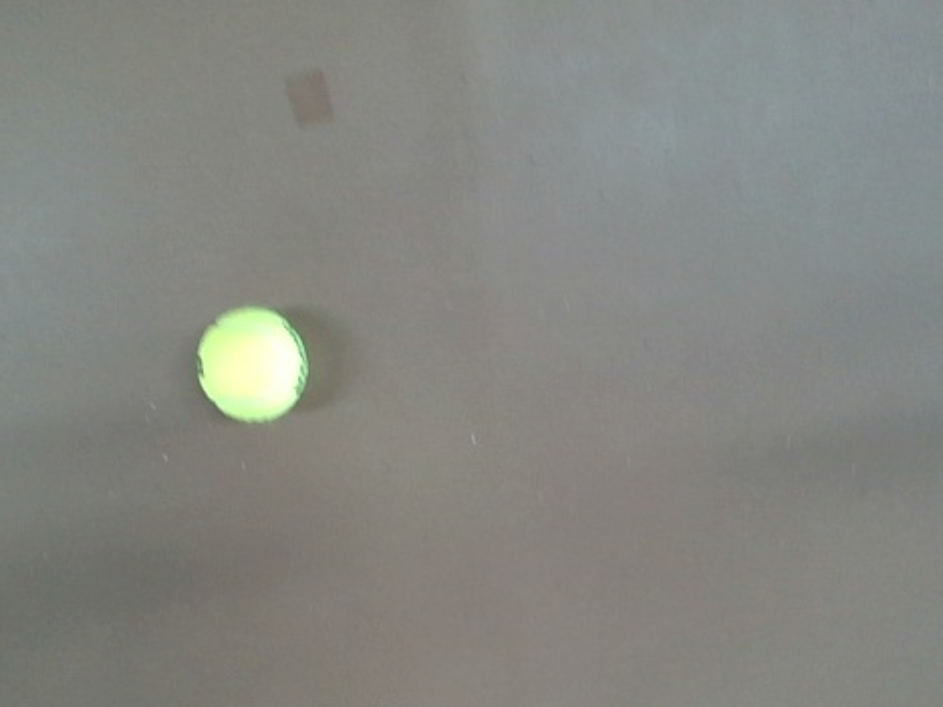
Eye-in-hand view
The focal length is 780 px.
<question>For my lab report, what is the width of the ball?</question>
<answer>Around 6.8 centimeters</answer>
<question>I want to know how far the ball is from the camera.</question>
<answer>Around 47.6 centimeters</answer>
